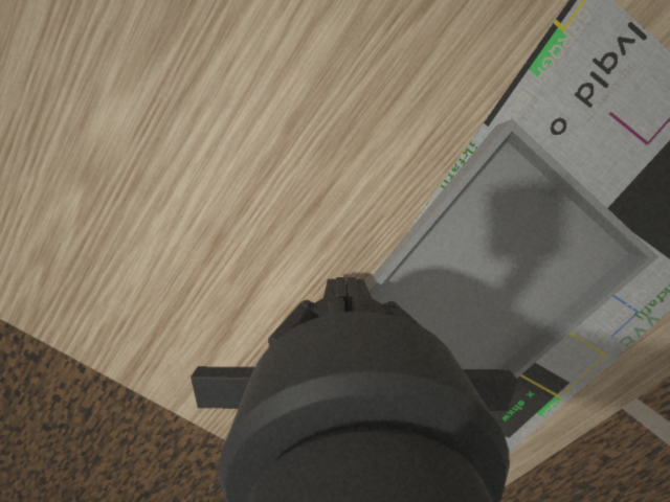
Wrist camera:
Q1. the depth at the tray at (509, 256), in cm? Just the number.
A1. 17.1

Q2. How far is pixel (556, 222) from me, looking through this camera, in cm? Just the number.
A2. 16.4

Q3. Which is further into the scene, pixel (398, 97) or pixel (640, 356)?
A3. pixel (640, 356)

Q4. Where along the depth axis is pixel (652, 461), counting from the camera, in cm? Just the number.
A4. 153.4

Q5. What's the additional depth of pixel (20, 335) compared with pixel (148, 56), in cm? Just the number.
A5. 115.5

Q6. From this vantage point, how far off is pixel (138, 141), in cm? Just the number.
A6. 15.5

